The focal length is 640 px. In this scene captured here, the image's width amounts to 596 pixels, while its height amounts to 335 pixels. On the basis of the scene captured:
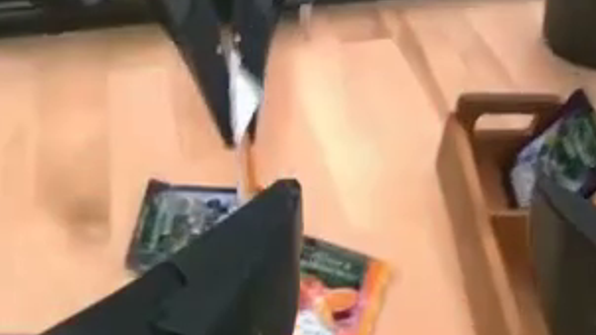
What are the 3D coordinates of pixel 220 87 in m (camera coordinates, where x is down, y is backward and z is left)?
(-0.024, -0.194, 0.023)

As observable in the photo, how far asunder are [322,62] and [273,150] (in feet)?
0.348

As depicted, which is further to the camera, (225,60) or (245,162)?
(245,162)

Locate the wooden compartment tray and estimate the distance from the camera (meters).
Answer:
(472,184), 0.371 meters

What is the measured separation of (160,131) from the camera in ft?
1.524

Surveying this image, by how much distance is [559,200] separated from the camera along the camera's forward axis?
0.095 metres

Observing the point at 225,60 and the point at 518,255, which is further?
the point at 518,255

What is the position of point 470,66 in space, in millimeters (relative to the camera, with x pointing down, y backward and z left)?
(-85, -519, -144)

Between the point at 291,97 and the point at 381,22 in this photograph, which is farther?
the point at 381,22

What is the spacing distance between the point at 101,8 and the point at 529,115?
0.351 m

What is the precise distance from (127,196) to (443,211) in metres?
0.203

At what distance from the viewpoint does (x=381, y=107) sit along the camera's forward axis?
0.484 metres

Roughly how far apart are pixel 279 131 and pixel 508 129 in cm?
16.1

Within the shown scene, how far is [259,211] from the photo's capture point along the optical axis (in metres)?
0.093

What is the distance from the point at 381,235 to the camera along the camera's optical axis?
1.333 feet

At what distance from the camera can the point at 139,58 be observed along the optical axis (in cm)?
51.7

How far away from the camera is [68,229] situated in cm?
40.8

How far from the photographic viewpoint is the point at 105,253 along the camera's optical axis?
396 mm
